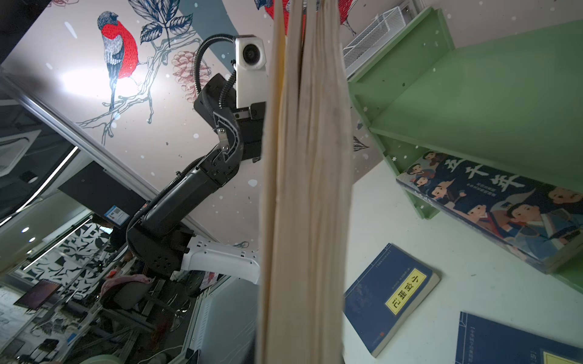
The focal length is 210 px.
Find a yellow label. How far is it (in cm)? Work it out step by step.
Pixel: (405, 291)
Edges: (390, 309), (421, 272)
Size in pixels = sqrt((421 - 390)^2 + (309 - 272)^2) = 48 px
Actual size ≈ 9.2 cm
Depth = focal length * actual size / size in pixels = 210 * 9.2 / 48 = 40.2 cm
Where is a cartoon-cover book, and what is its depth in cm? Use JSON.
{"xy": [527, 213], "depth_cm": 24.5}
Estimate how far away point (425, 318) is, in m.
0.367
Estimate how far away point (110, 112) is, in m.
0.635
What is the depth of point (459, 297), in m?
0.356
